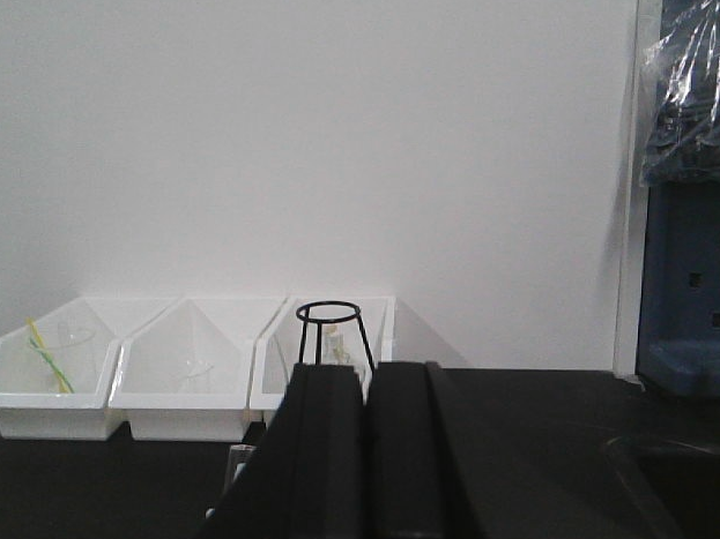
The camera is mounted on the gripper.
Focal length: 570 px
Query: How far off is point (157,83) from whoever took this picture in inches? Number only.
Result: 30.6
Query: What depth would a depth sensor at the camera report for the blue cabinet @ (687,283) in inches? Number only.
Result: 29.7
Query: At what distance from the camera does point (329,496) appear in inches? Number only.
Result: 3.0
